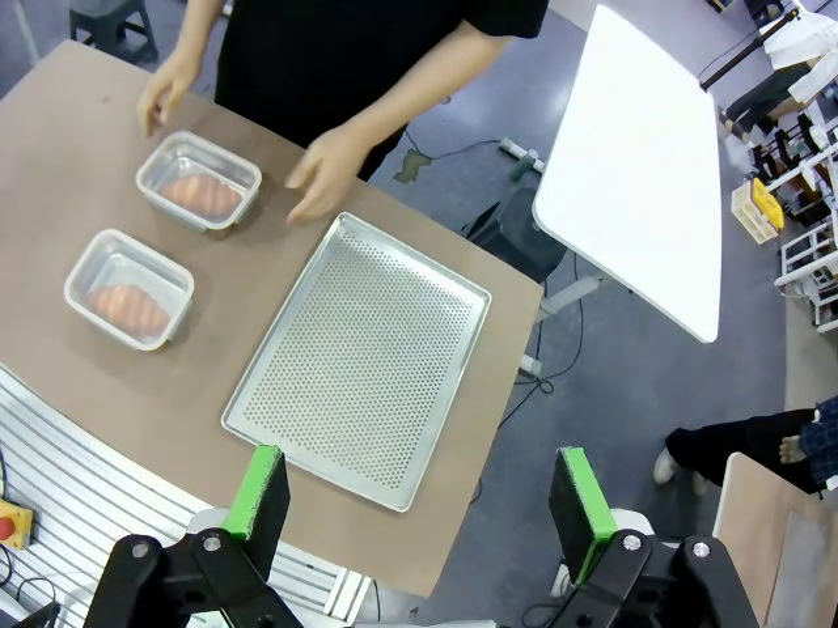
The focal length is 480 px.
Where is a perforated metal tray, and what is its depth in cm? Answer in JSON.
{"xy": [360, 355], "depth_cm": 73.6}
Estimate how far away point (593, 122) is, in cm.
112.2
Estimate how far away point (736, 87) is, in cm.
363.1
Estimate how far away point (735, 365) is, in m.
2.354
